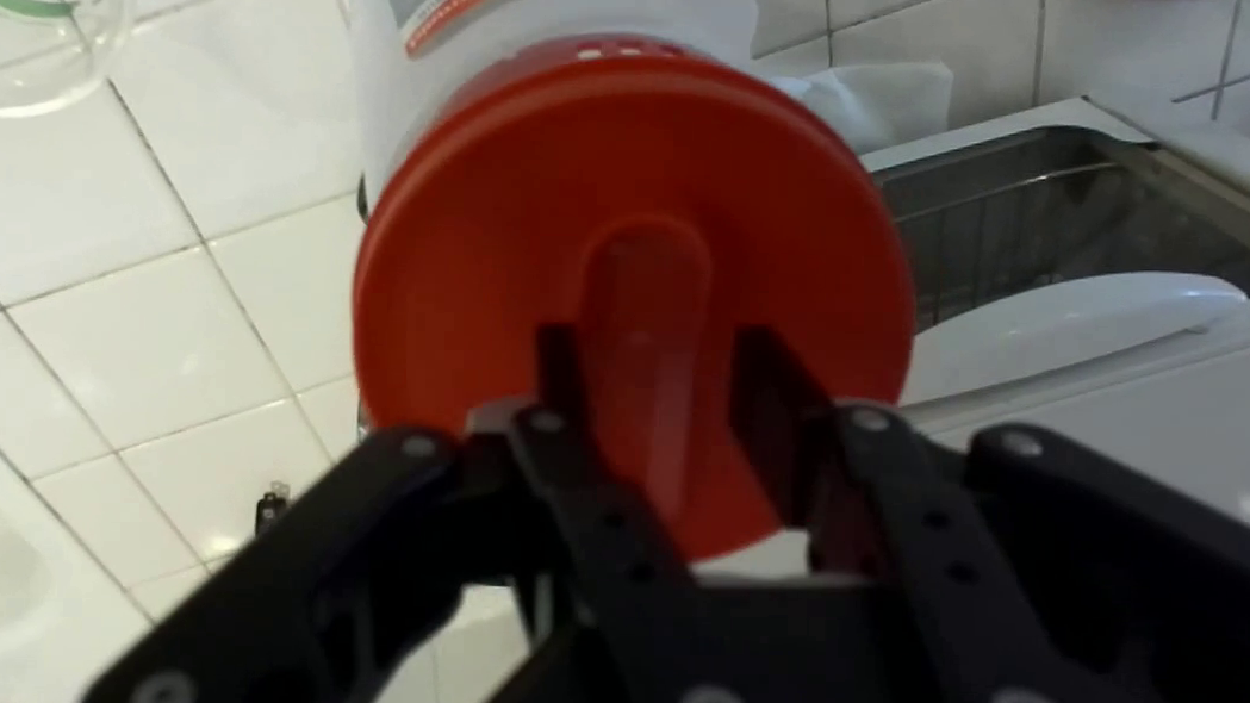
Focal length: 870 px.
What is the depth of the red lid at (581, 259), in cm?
17.8
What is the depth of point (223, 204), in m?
0.441
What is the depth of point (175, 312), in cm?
47.2
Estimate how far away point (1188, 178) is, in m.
0.387
